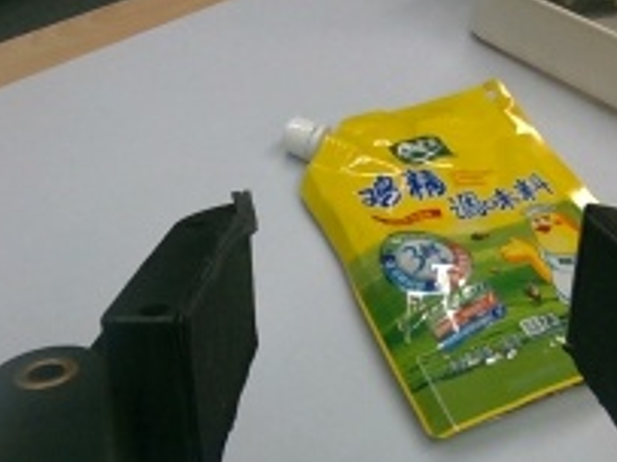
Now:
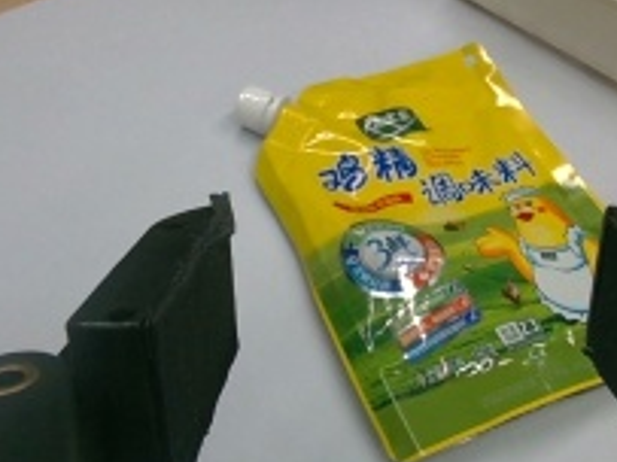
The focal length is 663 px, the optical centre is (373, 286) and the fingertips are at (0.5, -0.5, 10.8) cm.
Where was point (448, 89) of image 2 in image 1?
[471, 120]
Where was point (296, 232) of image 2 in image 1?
[338, 242]
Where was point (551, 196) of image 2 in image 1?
[567, 211]
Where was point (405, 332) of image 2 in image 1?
[439, 325]
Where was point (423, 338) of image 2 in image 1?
[456, 330]
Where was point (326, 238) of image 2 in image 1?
[366, 246]
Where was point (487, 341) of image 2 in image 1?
[512, 333]
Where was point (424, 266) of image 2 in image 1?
[454, 269]
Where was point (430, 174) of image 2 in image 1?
[457, 193]
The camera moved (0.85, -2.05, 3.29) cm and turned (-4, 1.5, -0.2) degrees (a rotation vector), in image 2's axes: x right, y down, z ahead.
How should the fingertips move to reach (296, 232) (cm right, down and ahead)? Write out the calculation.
Same point in image 1: (338, 242)
Lens distortion: small
Corrected for the turn = (338, 242) rotated by (4, -1.5, 0.2) degrees = (320, 195)
Disparity in y = 195 - 232 = -37 px
Pixels from centre = 195 - 286 = -91 px
Depth = (focal length × move down - pixels from centre × move ahead) / disparity = (663 × (-2.05) - (-91) × 3.29) / (-37) = (-1359.15 - (-299.39)) / (-37) = -1059.76 / (-37) = 28.6 cm
Right of the camera = (x - centre x) × depth / focal length = (296 - 373) × 28.6 / 663 = -3.3 cm
Down from the camera = (y - centre y) × depth / focal length = (232 - 286) × 28.6 / 663 = -2.3 cm
Offset = (right, down, depth) - fingertips = (-3.3, -2.3, 28.6) - (0.5, -0.5, 10.8) = (-3.8, -1.8, 17.8) cm
Between the fingers? no
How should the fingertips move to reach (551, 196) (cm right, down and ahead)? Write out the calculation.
Same point in image 1: (567, 211)
Lens distortion: small
Corrected for the turn = (567, 211) rotated by (4, -1.5, 0.2) degrees = (551, 165)
Disparity in y = 165 - 196 = -31 px
Pixels from centre = 165 - 286 = -121 px
Depth = (focal length × move down - pixels from centre × move ahead) / disparity = (663 × (-2.05) - (-121) × 3.29) / (-31) = (-1359.15 - (-398.09)) / (-31) = -961.06 / (-31) = 31.0 cm
Right of the camera = (x - centre x) × depth / focal length = (551 - 373) × 31.0 / 663 = 8.3 cm
Down from the camera = (y - centre y) × depth / focal length = (196 - 286) × 31.0 / 663 = -4.2 cm
Offset = (right, down, depth) - fingertips = (8.3, -4.2, 31.0) - (0.5, -0.5, 10.8) = (7.8, -3.7, 20.2) cm
Between the fingers? no
